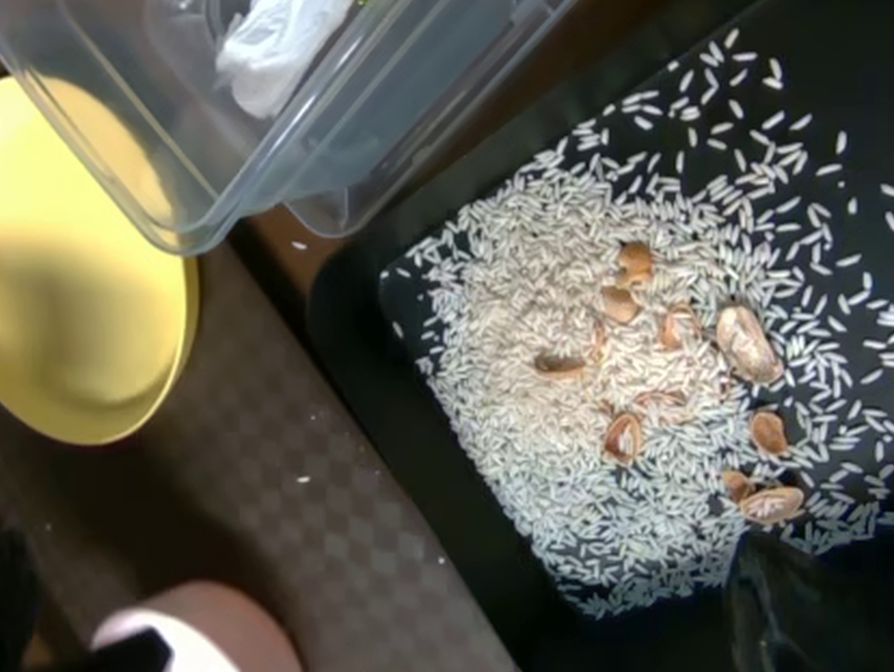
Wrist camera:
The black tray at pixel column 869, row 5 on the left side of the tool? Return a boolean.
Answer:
False
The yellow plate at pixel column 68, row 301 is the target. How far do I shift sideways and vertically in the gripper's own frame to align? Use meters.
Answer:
0.164 m to the left, then 0.068 m down.
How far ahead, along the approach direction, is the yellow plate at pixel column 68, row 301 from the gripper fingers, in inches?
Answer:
10.8 in.
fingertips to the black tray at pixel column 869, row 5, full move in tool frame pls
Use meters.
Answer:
0.139 m to the right, then 0.074 m up, then 0.146 m forward.
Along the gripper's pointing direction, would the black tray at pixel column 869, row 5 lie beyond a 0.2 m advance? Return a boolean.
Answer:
False
